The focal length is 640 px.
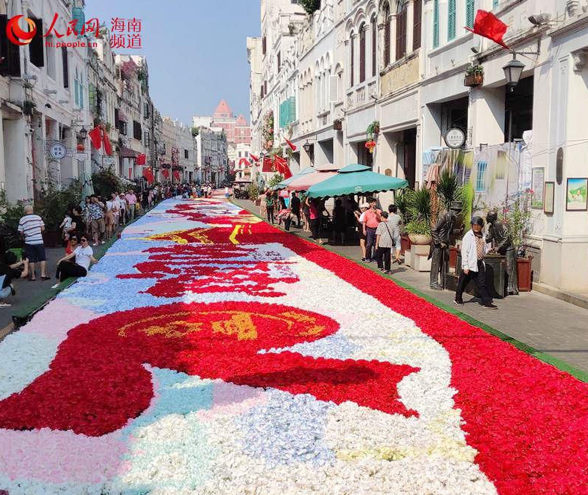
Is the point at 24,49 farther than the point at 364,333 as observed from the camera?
Yes

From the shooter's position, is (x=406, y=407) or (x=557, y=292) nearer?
(x=406, y=407)

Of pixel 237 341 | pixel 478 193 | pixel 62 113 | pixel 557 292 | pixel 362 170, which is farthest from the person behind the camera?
pixel 62 113

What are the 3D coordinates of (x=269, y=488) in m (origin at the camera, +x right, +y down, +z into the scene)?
(-0.18, 1.77, 4.66)

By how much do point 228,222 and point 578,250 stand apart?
21.2 metres

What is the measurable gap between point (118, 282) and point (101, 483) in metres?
9.26

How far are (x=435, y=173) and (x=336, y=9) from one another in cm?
1719

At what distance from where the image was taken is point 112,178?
115ft

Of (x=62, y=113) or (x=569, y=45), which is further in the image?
(x=62, y=113)

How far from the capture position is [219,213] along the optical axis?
39.7 meters

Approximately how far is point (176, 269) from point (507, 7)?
9.88m

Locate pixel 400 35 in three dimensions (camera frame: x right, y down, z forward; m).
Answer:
(3.83, -7.63, 22.88)

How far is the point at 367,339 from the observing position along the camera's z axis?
8.93 m

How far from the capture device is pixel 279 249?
19906 mm

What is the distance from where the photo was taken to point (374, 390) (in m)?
6.76

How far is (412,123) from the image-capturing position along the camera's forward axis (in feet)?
70.9

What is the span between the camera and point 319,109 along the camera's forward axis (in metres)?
37.5

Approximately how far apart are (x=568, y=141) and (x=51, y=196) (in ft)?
55.6

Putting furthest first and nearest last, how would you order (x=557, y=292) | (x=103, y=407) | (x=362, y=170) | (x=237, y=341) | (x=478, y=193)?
1. (x=362, y=170)
2. (x=478, y=193)
3. (x=557, y=292)
4. (x=237, y=341)
5. (x=103, y=407)

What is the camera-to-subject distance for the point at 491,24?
13.5 meters

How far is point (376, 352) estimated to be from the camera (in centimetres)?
826

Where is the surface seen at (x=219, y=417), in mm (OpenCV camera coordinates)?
(-702, 1601, 5989)

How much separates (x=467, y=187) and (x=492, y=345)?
7.69 metres
